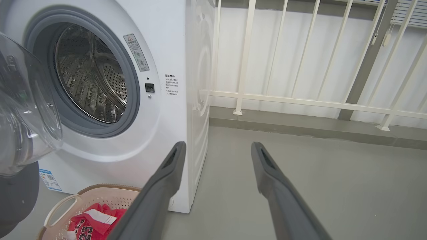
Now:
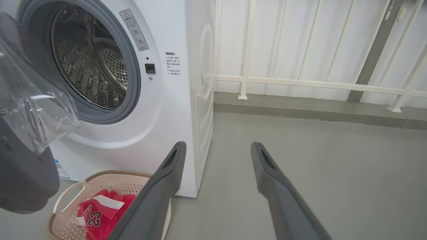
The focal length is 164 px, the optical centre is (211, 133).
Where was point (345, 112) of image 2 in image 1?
[335, 129]
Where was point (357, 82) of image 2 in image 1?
[346, 101]
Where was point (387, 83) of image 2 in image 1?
[375, 103]
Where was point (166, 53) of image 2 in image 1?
[166, 75]
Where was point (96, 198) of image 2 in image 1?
[88, 212]
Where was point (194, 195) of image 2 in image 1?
[187, 211]
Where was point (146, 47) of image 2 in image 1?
[147, 68]
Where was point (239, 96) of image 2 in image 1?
[234, 112]
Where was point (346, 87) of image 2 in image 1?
[337, 106]
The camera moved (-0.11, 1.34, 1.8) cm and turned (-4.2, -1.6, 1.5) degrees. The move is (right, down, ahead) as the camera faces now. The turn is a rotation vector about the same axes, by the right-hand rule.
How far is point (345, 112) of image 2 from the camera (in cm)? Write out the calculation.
Same point in image 1: (335, 129)
Lens distortion: small
Corrected for the turn = (335, 129) rotated by (4.2, 1.6, -1.5) degrees = (343, 113)
Shift in x = 343 - 345 = -2 px, too small to triangulate
Depth by eye ~ 115.2 cm
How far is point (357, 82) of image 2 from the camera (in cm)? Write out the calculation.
Same point in image 1: (346, 101)
Lens distortion: too large to triangulate
Depth by eye ~ 122.6 cm
